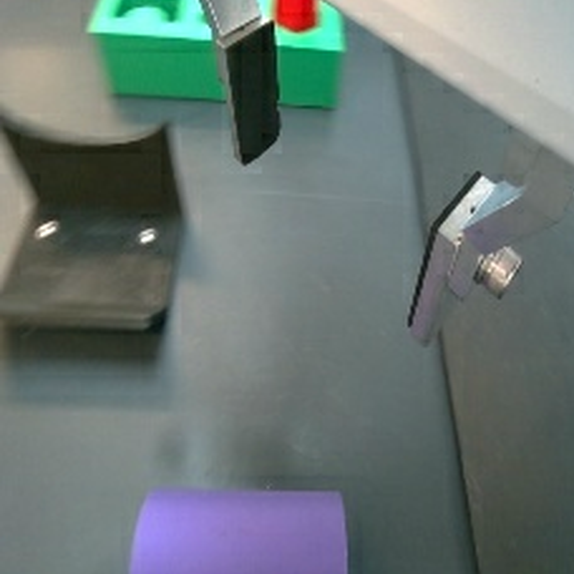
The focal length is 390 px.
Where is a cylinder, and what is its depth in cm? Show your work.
Pixel: (240, 552)
Edge pixels: (132, 553), (346, 553)
Span in the image = 346 - 132 = 214 px
True span ≈ 9.9 cm
Depth = focal length · true span / span in the image = 390 · 9.9 / 214 = 18.0 cm
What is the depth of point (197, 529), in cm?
18.4
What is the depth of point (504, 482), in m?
0.229
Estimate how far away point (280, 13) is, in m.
0.374
